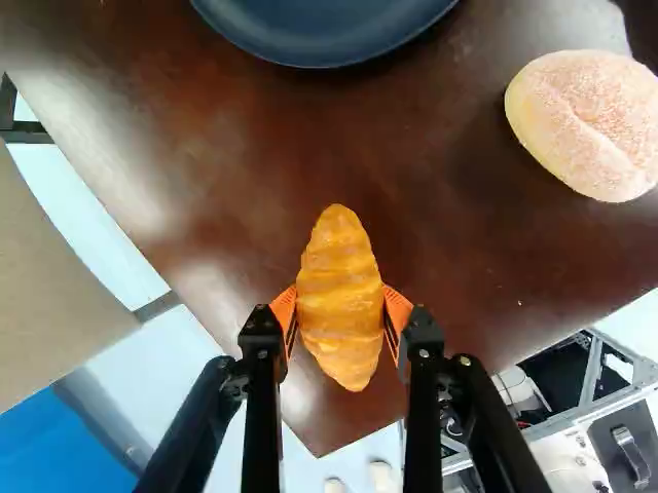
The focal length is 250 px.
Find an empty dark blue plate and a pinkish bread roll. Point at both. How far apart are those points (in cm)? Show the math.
Empty dark blue plate: pixel (321, 35), depth ≈ 18.0 cm
Pinkish bread roll: pixel (593, 123), depth ≈ 13.3 cm
Gap across the image ≈ 18.1 cm
Depth gap = 18.0 − 13.3 = 4.7 cm
Distance = √(gap across the image² + depth gap²) = √(18.1² + 4.7²) = 18.7 cm
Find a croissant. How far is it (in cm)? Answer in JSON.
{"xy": [339, 275], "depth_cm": 15.3}
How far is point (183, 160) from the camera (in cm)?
22.6
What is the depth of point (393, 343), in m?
0.153
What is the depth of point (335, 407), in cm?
26.1
